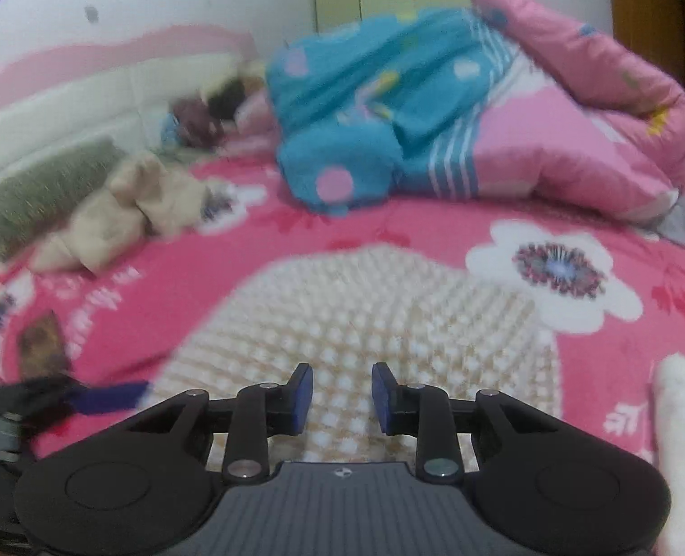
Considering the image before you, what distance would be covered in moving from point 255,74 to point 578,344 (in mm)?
1231

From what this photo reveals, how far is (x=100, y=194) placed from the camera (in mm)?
448

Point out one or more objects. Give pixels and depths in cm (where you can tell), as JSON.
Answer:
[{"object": "grey-green pillow", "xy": [45, 194]}, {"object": "beige garment", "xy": [121, 217], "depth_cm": 45.3}]

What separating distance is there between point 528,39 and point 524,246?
20.56 inches

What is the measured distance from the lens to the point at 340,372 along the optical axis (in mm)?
168

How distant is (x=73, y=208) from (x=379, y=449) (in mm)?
852

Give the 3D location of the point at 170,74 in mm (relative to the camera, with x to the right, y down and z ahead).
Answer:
(-671, -797, 1005)

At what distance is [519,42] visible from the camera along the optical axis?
543 mm

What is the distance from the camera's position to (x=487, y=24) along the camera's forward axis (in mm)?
571

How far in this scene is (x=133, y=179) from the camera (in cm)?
45.6

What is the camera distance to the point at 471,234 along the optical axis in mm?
453

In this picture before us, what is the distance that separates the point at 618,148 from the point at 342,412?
676 millimetres

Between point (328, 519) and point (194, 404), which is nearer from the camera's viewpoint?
point (328, 519)

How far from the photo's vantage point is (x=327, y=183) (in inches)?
21.02

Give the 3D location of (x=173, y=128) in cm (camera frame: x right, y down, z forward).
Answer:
(-61.0, -54.8, 101.9)

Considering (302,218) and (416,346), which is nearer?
(416,346)

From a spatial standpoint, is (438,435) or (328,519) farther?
(438,435)

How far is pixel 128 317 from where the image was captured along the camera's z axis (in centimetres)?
32.7
